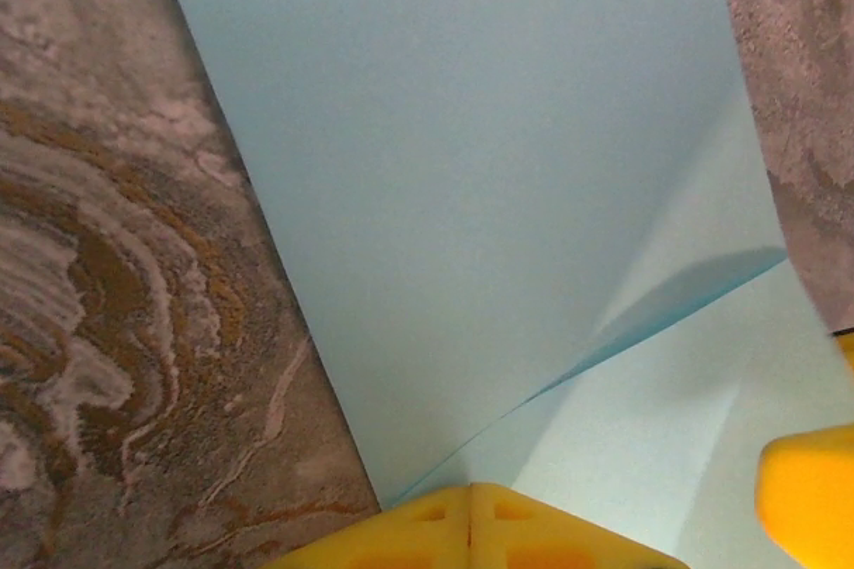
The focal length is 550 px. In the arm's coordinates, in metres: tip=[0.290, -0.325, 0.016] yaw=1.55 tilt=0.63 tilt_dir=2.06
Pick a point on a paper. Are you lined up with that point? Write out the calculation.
Paper: at (504, 165)
Where the gripper would land, going straight down: (462, 513)
Offset right in the image: about 0.007 m
Offset up in the image: about 0.057 m
Image right, in the arm's axes = (cos(yaw), sin(yaw)) = (cos(1.55), sin(1.55)) = (0.021, 1.000)
Image up, in the arm's axes = (-sin(yaw), cos(yaw)) = (-1.000, 0.021)
Move = offset right * image right + offset up * image up = 0.007 * (0.021, 1.000) + 0.057 * (-1.000, 0.021) = (-0.057, 0.008) m
Target = tip + move = (0.290, -0.325) + (-0.057, 0.008) = (0.233, -0.317) m
Distance to move = sqrt((-0.057)^2 + 0.008^2) = 0.058 m
Lined up (within 0.02 m)? 0.058 >= 0.02, so no
